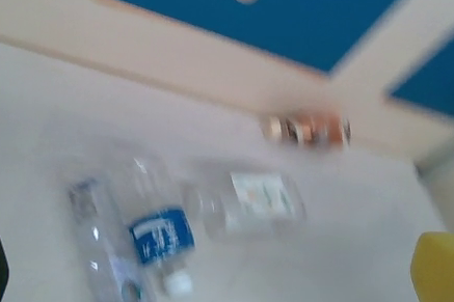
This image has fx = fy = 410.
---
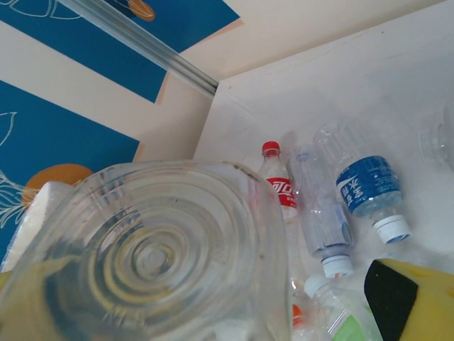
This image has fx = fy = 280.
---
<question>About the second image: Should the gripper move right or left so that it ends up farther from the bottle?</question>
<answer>Left</answer>
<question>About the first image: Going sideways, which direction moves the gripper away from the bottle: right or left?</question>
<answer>Right</answer>
